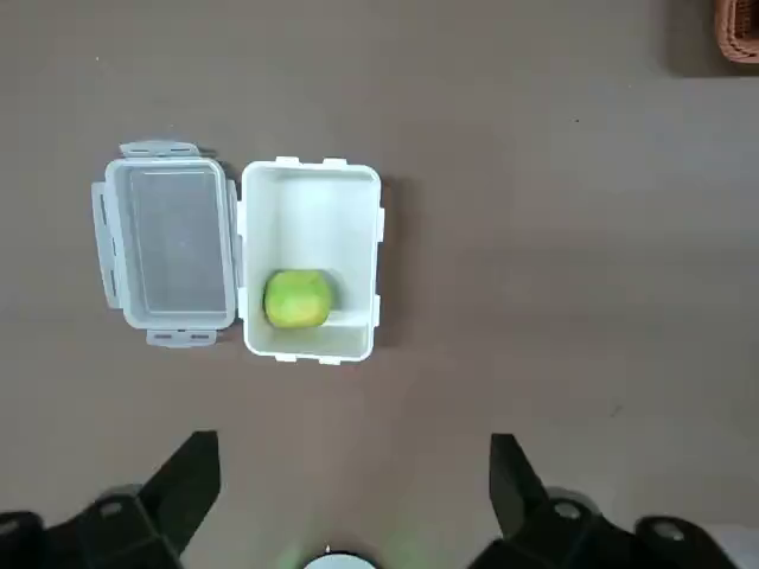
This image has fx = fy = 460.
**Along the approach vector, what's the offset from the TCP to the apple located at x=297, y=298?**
approximately 38.2 centimeters

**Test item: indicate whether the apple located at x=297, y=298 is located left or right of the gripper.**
left

